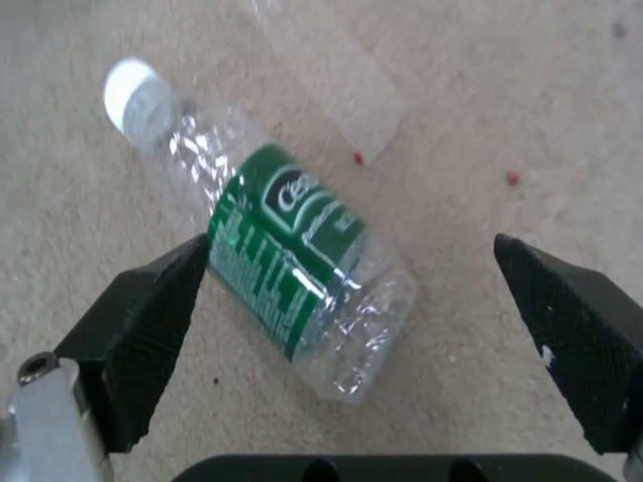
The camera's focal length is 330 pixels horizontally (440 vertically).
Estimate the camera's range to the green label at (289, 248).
Approximately 13.9 centimeters

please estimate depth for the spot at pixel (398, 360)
Approximately 17.5 centimeters

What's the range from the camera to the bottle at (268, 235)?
Approximately 14.0 centimeters

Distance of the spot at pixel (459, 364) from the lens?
Approximately 17.3 centimeters

